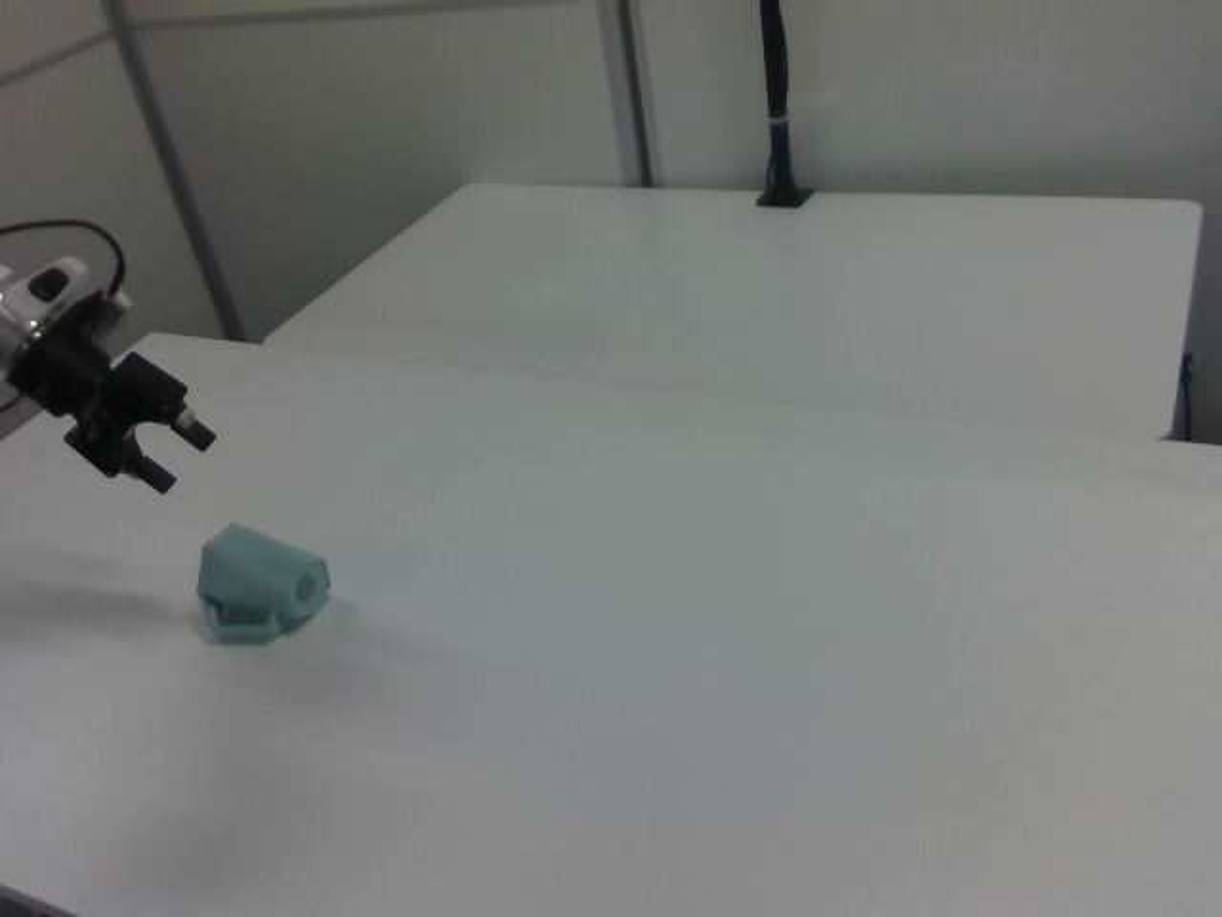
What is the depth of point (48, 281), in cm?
102.1
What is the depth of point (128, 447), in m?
1.125
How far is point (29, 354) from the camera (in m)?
1.029
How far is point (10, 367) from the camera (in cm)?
103.3
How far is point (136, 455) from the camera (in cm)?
112.4
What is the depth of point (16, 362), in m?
1.029
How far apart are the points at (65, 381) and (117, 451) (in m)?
0.093
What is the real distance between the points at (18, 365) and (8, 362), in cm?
1.2
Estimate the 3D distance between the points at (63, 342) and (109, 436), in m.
0.099
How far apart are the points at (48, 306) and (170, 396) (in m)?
0.129
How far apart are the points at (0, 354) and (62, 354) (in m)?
0.048
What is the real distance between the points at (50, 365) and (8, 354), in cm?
3.4
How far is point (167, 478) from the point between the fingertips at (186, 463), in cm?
4.3
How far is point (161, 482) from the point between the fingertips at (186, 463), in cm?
4.4
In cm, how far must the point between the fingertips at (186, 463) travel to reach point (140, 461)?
5.4
